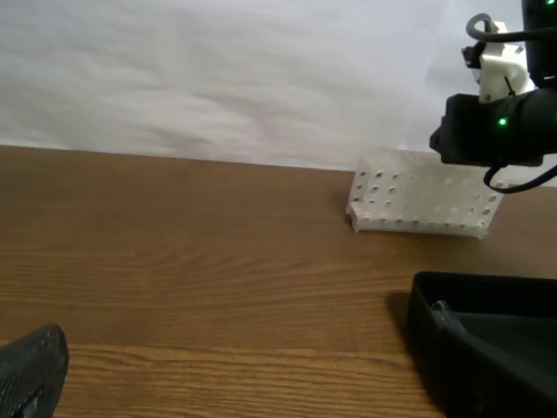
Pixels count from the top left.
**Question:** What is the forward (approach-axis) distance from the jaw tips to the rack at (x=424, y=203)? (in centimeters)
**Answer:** 35.9 centimeters

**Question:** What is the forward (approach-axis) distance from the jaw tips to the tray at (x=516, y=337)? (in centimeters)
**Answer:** 18.9 centimeters

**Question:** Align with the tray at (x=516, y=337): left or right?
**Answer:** right

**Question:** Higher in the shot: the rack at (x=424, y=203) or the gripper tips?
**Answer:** the rack at (x=424, y=203)

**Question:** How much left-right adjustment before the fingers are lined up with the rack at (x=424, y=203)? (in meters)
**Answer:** right 0.210 meters

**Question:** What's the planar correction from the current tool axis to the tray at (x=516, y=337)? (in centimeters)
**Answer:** right 24.0 centimeters / down 18.0 centimeters

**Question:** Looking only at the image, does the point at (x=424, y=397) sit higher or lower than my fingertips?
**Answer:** lower

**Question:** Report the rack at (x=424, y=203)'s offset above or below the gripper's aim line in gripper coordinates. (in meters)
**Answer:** down 0.126 meters

